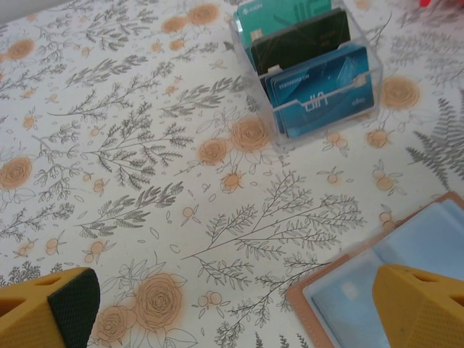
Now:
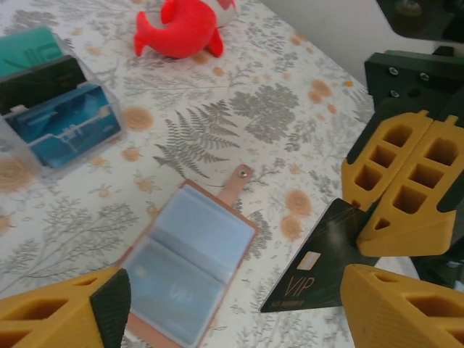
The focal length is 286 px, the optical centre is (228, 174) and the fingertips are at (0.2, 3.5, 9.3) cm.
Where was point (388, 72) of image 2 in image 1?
out of view
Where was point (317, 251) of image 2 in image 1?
out of view
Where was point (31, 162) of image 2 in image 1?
[271, 126]
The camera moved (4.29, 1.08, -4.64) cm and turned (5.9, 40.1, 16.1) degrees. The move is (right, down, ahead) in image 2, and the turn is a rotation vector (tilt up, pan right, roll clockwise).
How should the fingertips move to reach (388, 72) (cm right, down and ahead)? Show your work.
Same point in image 1: out of view, so can't triangulate
Depth ≈ 14.8 cm
Right of the camera = (x - centre x) · depth / focal length = (388 - 228) · 14.8 / 286 = 8.3 cm
Down from the camera = (y - centre y) · depth / focal length = (72 - 174) · 14.8 / 286 = -5.3 cm
Offset = (right, down, depth) - fingertips = (8.3, -5.3, 14.8) - (0.2, 3.5, 9.3) = (8.1, -8.8, 5.5) cm
Would closing now pinch that exact spot? no
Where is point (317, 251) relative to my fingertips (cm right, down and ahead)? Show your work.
Same point in image 1: out of view, so can't triangulate
Depth ≈ 11.3 cm
Right of the camera = (x - centre x) · depth / focal length = (317 - 228) · 11.3 / 286 = 3.5 cm
Down from the camera = (y - centre y) · depth / focal length = (251 - 174) · 11.3 / 286 = 3.0 cm
Offset = (right, down, depth) - fingertips = (3.5, 3.0, 11.3) - (0.2, 3.5, 9.3) = (3.3, -0.5, 2.0) cm
Would closing now pinch that exact spot? no
